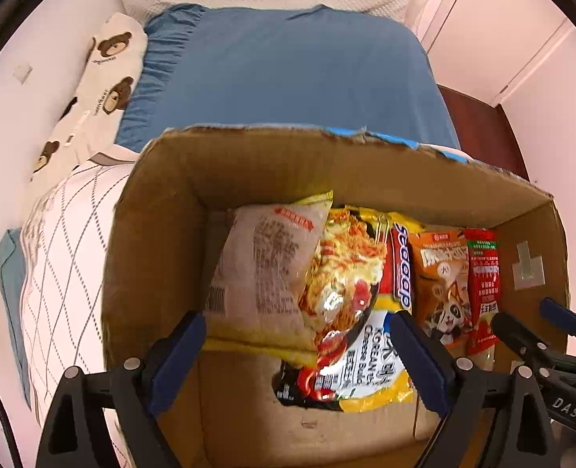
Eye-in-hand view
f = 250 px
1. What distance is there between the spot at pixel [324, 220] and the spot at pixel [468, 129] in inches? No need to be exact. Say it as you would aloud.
Seventy-one inches.
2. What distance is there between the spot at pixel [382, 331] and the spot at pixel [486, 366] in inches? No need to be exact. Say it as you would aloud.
Seven inches.
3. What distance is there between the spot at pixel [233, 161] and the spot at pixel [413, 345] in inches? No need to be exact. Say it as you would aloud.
Five inches.
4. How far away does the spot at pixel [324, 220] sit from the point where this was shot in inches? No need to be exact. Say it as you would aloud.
Six inches.
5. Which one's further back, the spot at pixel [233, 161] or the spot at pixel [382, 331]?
The spot at pixel [382, 331].
